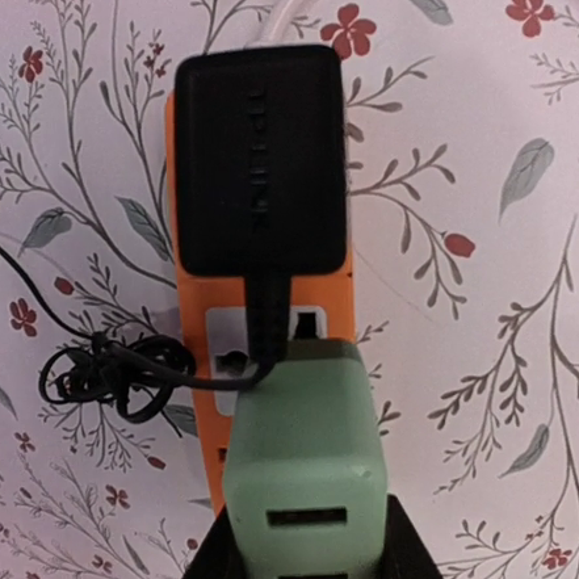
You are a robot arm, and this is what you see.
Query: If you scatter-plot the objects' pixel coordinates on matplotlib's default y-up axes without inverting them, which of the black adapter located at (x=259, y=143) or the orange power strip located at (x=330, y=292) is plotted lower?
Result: The black adapter
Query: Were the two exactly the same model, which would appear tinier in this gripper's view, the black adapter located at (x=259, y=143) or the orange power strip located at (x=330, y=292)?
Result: The orange power strip
